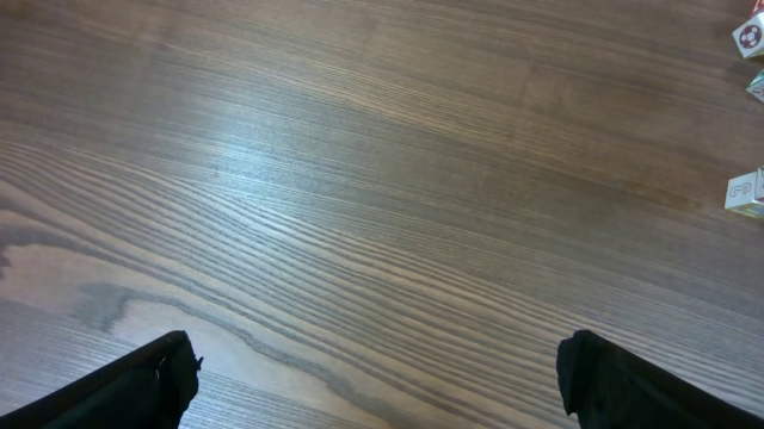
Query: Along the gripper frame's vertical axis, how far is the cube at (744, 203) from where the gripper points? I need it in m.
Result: down 0.067
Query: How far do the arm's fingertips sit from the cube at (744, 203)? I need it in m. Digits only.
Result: 0.405
